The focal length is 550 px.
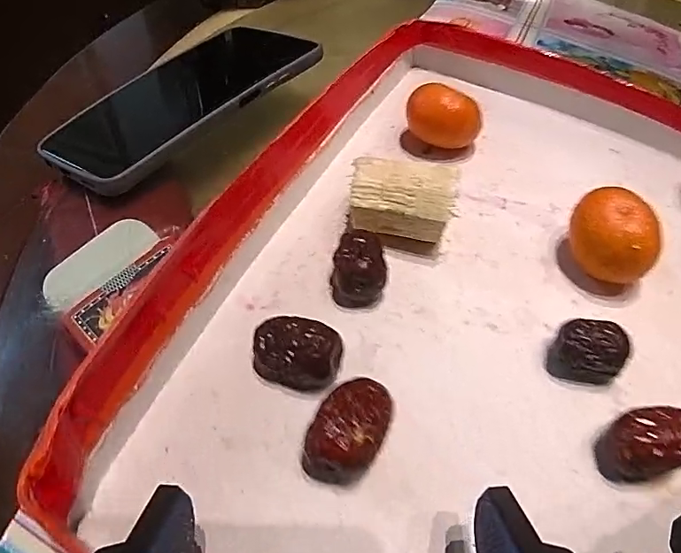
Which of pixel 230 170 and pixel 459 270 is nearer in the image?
pixel 459 270

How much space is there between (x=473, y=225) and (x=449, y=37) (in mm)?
134

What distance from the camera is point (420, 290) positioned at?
0.187 meters

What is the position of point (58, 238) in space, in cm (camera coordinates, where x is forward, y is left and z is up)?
(22.5, 12.7, 2.1)

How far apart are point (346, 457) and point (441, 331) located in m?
0.061

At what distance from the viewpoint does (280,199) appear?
207mm

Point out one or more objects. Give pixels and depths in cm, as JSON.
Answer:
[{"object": "reddish date", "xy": [347, 432], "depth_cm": 13.3}, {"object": "tray", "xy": [199, 250], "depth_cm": 17.1}]

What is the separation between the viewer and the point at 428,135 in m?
0.228

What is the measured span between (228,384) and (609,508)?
0.123 meters

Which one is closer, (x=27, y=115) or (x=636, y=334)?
(x=636, y=334)

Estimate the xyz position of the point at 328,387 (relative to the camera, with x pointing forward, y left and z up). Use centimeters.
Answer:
(16.1, 0.3, -3.3)

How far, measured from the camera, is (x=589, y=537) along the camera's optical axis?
0.130 meters

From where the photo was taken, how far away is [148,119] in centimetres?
26.1

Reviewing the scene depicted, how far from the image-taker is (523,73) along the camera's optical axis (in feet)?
0.896

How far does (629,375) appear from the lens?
0.166 metres

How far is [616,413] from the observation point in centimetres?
15.6

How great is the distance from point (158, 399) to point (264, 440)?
37mm

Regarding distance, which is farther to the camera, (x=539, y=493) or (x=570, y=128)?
(x=570, y=128)
